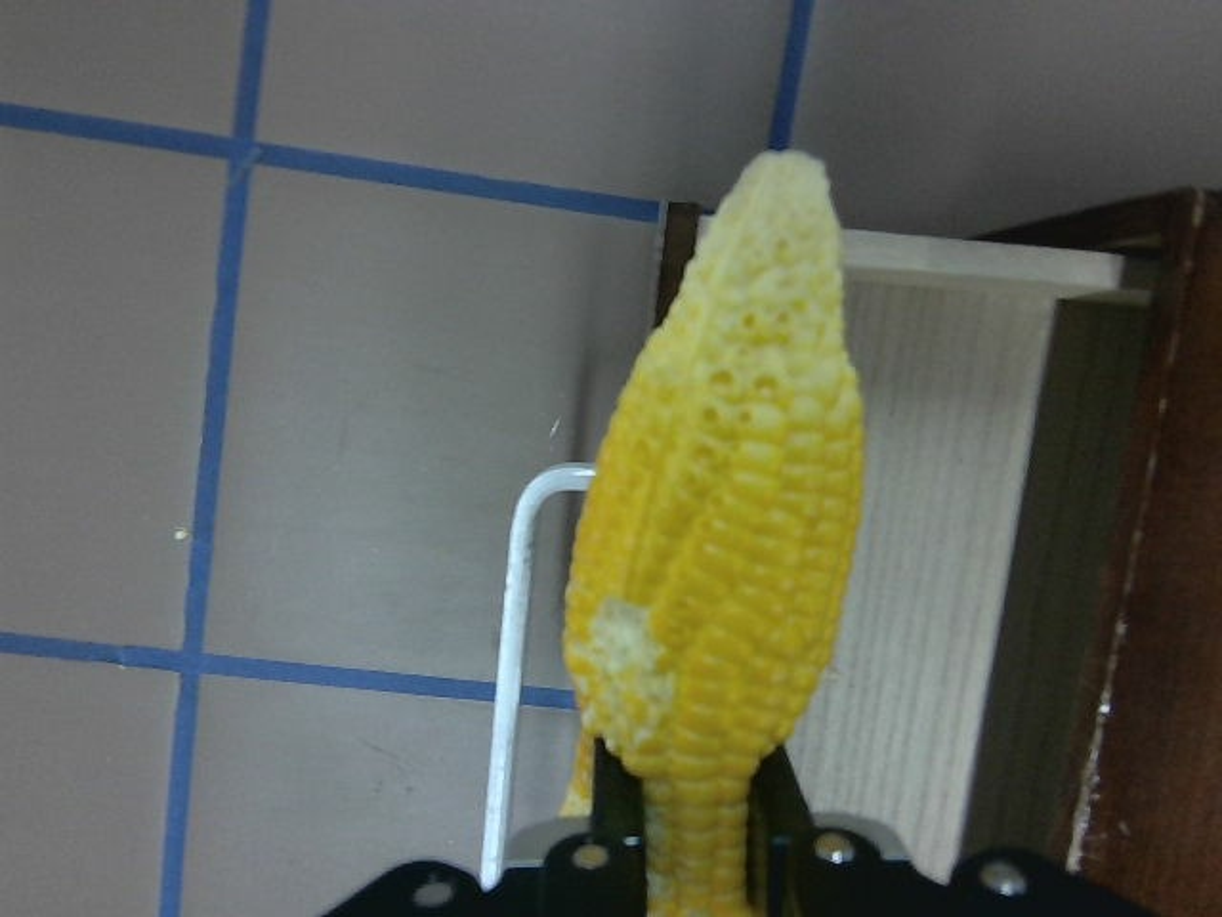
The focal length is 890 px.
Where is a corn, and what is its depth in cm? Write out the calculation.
Position in the image: (722, 505)
Opposite edges: (587, 504), (850, 560)
Apparent span = sqrt((850 - 587)^2 + (560 - 504)^2) = 269 px
Actual span: about 4.1 cm
Distance = focal length * actual span / apparent span = 890 * 4.1 / 269 = 13.6 cm
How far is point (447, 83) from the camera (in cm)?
40.0
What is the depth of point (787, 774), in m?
0.130
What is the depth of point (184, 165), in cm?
39.6
